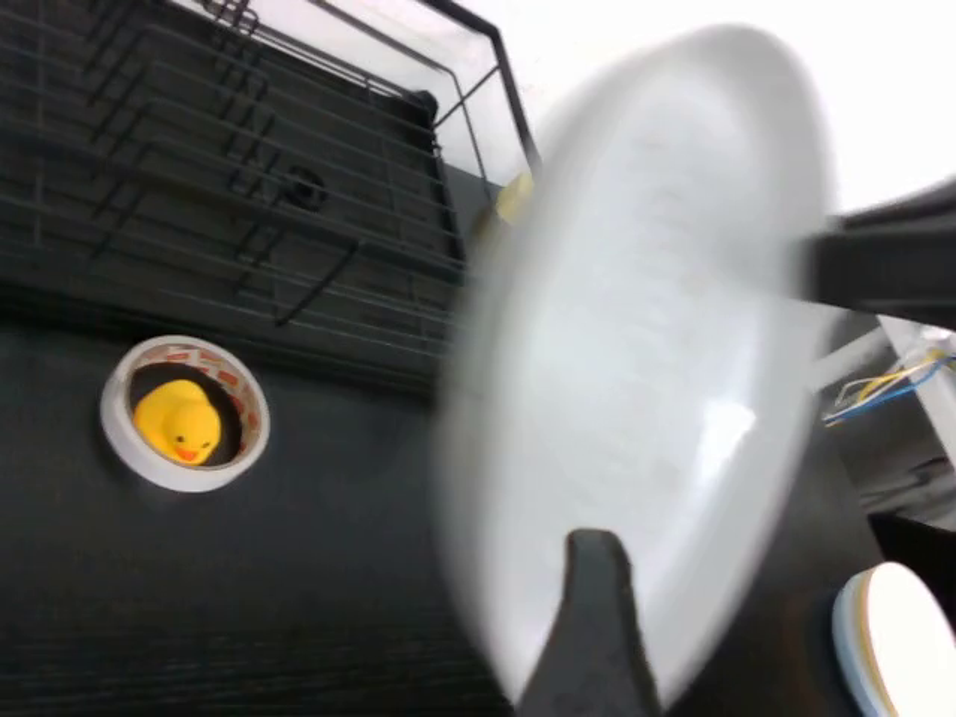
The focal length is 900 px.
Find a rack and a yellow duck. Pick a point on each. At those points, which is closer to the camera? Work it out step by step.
Rack: pixel (287, 262), depth ~ 66.0 cm
Yellow duck: pixel (177, 421), depth ~ 51.0 cm
Depths: 51.0 < 66.0
Answer: yellow duck
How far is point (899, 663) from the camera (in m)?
0.822
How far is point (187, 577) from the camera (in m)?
0.490
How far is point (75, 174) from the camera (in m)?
0.567
